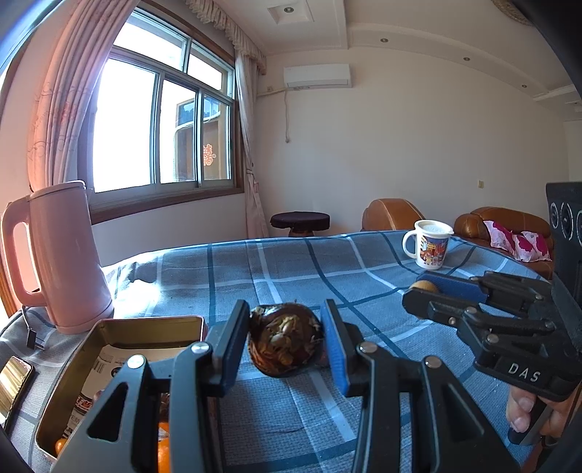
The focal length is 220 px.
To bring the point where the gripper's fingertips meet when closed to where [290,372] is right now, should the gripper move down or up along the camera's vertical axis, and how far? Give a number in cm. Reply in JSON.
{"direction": "down", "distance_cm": 2.9}

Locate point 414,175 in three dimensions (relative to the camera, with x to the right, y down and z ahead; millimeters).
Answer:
(1484, -841, 2124)

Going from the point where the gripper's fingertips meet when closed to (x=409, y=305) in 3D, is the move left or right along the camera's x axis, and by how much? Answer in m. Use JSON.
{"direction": "right", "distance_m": 0.081}

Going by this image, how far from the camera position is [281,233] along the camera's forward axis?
2536mm

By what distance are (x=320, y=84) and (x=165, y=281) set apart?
2652 millimetres

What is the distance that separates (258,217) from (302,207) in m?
0.528

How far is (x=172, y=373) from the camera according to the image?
6.0 cm

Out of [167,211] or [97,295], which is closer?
[97,295]

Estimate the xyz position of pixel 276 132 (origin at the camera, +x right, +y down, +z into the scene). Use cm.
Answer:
(-10.0, -138.0, 238.5)

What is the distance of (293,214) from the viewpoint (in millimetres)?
2296

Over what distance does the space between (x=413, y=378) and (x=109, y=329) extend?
11.98 inches

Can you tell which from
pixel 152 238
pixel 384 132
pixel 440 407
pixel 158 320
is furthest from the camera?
pixel 384 132

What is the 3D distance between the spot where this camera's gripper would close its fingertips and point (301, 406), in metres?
0.111

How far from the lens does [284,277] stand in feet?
1.350

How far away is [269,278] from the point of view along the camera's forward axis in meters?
0.406

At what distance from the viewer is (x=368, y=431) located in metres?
0.041

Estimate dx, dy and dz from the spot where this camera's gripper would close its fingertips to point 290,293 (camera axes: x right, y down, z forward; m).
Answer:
(0.010, 0.037, 0.228)

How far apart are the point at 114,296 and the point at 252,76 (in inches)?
104.54

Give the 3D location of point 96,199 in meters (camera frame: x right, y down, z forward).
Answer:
(-0.959, -0.250, 0.811)

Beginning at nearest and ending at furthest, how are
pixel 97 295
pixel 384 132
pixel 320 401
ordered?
pixel 320 401 < pixel 97 295 < pixel 384 132

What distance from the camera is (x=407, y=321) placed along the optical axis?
0.269 meters

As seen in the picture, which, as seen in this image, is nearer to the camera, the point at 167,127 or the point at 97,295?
the point at 97,295

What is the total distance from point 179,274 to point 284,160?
236.2 centimetres

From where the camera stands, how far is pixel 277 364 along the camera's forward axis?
10.0cm

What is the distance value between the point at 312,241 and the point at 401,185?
225.2cm

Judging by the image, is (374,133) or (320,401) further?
(374,133)

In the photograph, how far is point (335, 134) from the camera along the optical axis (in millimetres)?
2232
